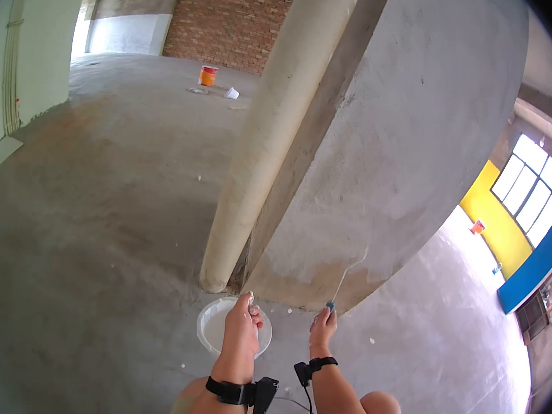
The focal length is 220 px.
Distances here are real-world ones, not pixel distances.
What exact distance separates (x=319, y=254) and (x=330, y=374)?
0.355m

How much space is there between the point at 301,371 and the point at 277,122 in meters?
0.580

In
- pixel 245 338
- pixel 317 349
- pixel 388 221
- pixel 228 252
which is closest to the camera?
pixel 245 338

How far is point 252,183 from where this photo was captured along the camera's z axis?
0.477m

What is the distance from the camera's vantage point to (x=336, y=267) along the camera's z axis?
69.2 cm

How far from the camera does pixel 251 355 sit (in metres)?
0.291

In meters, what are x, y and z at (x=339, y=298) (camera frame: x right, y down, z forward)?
(0.257, 0.358, 0.797)

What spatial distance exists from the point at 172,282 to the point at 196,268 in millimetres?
116

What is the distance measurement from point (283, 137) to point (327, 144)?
3.73 inches

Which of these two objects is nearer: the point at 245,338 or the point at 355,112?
the point at 245,338

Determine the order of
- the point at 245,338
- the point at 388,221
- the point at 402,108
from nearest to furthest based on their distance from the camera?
the point at 245,338 < the point at 402,108 < the point at 388,221

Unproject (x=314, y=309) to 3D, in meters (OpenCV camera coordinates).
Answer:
(0.170, 0.428, 0.850)

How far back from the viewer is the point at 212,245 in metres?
0.619

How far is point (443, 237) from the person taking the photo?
219.6cm

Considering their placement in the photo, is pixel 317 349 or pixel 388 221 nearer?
pixel 317 349

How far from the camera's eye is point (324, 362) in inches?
16.29

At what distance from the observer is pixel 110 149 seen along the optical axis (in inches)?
44.56

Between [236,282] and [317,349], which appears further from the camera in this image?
[236,282]

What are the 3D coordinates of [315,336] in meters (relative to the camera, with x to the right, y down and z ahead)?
(0.105, 0.325, 0.485)

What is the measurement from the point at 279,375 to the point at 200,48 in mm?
7392

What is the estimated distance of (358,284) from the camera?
74.0cm

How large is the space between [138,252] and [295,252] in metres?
0.626

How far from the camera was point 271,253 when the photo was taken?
65.5cm
